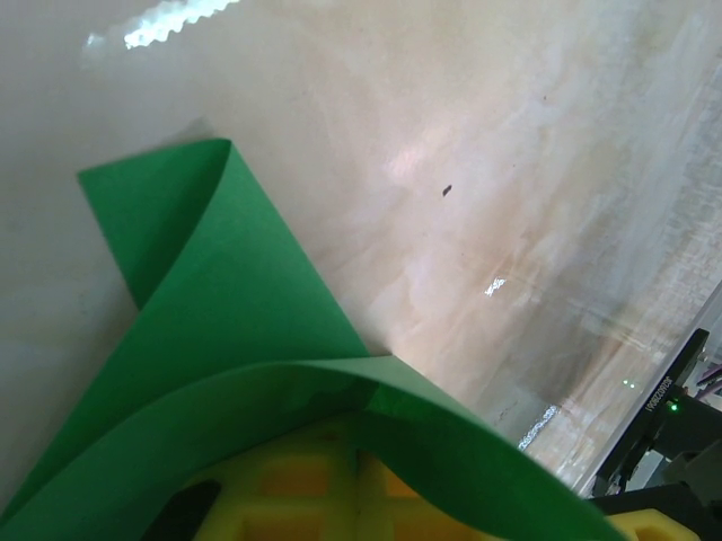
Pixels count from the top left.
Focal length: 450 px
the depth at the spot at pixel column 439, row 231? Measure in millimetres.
87 millimetres
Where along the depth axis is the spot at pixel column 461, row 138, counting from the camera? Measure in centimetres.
8.1 centimetres
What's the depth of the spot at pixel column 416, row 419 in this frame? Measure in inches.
2.9 inches
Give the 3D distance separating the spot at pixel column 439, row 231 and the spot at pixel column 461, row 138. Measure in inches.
0.7 inches
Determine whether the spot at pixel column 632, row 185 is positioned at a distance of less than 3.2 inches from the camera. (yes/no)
No
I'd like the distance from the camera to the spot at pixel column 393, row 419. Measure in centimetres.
7.7 centimetres
